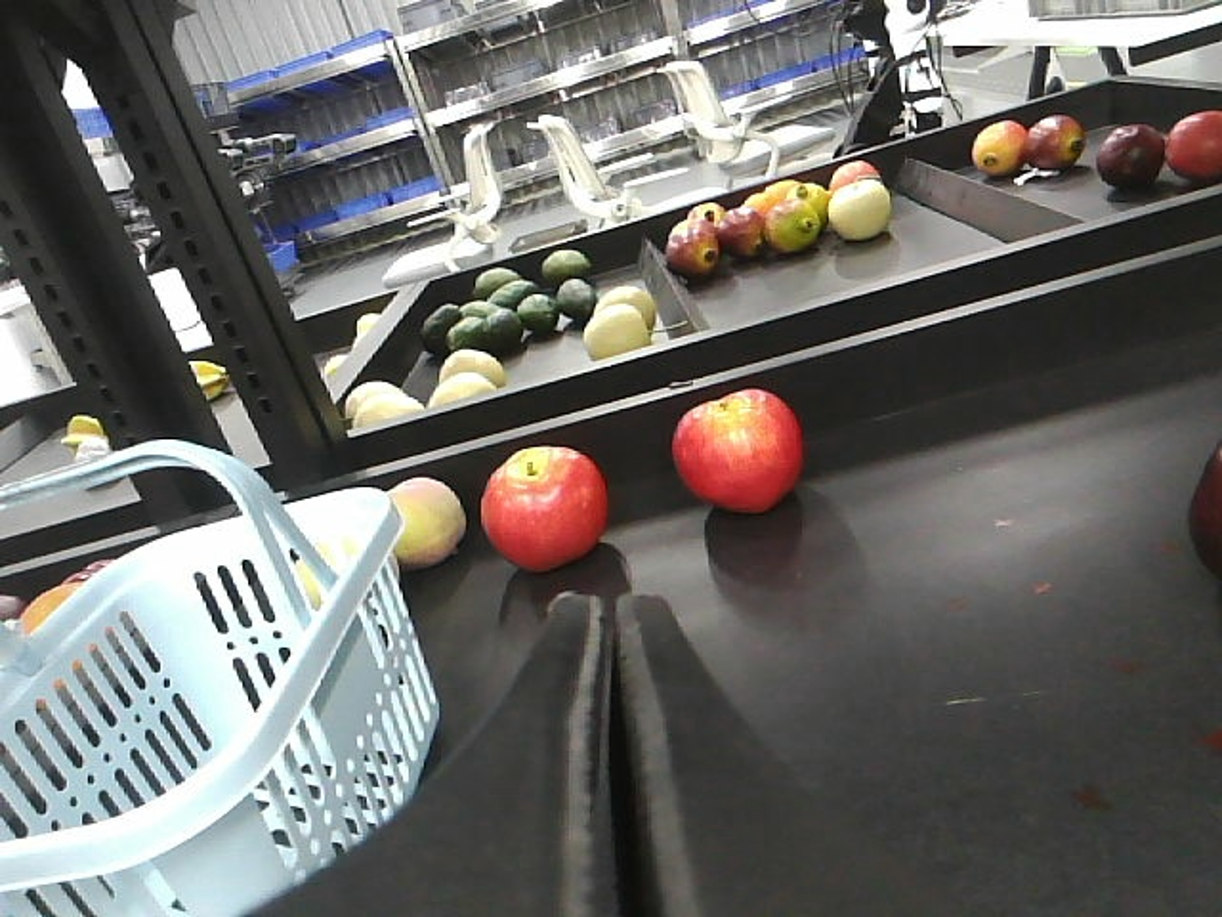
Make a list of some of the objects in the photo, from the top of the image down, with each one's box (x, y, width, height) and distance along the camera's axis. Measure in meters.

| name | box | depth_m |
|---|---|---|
| red apple | [1165, 109, 57, 74] | 1.058 |
| red apple | [1023, 115, 62, 55] | 1.294 |
| red apple | [972, 118, 55, 60] | 1.361 |
| red apple | [827, 160, 55, 33] | 1.429 |
| red apple | [716, 206, 50, 52] | 1.363 |
| yellow fruit | [594, 285, 63, 46] | 1.128 |
| yellow fruit | [582, 304, 69, 55] | 1.044 |
| yellow fruit | [439, 348, 69, 40] | 1.076 |
| yellow fruit | [428, 373, 68, 34] | 0.997 |
| yellow fruit | [344, 380, 57, 42] | 1.048 |
| red apple | [672, 388, 132, 126] | 0.681 |
| yellow fruit | [351, 390, 73, 40] | 0.998 |
| white plastic basket | [0, 441, 437, 476] | 0.613 |
| red apple | [481, 445, 126, 128] | 0.692 |
| yellow fruit | [388, 478, 78, 91] | 0.782 |

